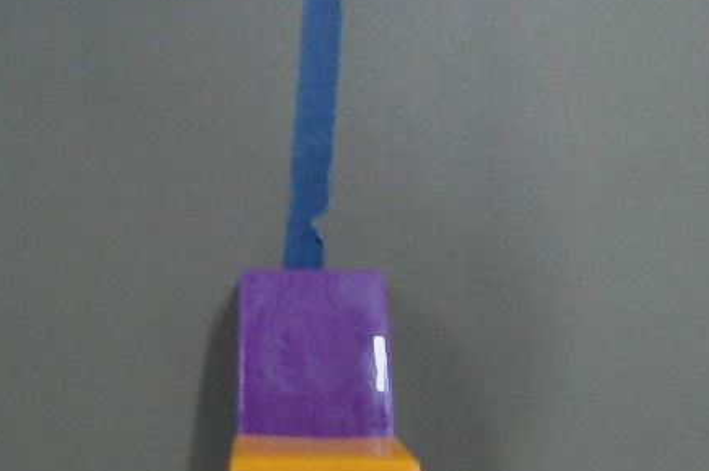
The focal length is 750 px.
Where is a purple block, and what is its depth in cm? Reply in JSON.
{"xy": [313, 325], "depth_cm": 15.5}
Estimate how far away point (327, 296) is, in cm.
15.7
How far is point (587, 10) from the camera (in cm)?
18.6
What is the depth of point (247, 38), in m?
0.187
